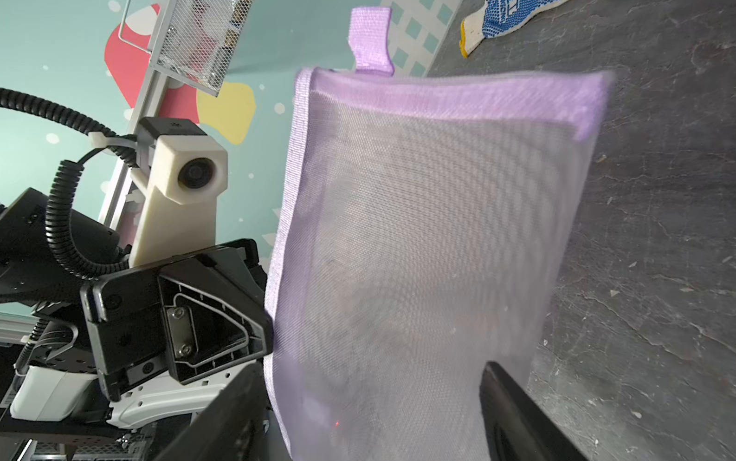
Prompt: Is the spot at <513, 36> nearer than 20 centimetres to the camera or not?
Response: Nope

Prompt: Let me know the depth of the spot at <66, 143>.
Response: 52.1 centimetres

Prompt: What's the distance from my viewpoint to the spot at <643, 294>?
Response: 22.6 centimetres

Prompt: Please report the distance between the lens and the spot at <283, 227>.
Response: 14.5 centimetres

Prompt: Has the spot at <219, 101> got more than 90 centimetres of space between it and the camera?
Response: Nope

